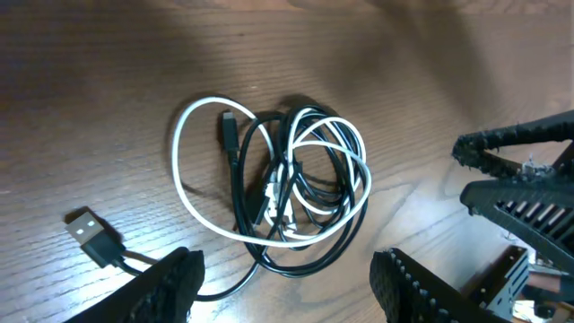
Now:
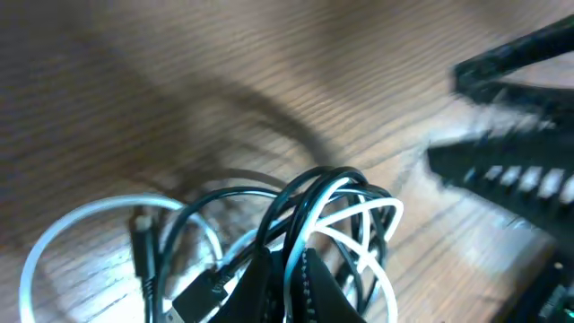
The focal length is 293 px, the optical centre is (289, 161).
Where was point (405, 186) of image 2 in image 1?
[401, 208]
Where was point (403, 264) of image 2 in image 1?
hidden
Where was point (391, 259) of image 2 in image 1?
hidden
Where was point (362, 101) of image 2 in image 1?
[388, 147]
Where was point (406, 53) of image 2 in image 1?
[415, 122]
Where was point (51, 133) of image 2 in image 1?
[240, 128]
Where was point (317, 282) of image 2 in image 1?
on the gripper
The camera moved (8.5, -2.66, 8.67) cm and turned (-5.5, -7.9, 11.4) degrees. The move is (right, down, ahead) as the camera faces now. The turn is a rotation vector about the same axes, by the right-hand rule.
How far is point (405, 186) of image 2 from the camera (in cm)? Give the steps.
Same point in image 1: (401, 208)
Lens distortion: small
Without the rotation = (401, 208) rotated by (5.5, 7.9, -11.4) degrees = (454, 153)
Shift in x = 454 - 405 = 49 px
Pixels from centre = 454 - 289 = 165 px
Depth = (focal length · move right - pixels from centre · move ahead) / shift = (293 · 8.5 - 165 · 8.67) / 49 = (2490.5 - 1430.55) / 49 = 1059.95 / 49 = 21.6 cm
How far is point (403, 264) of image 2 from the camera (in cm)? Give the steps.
Same point in image 1: hidden, so can't triangulate
Estimated depth ≈ 21.6 cm
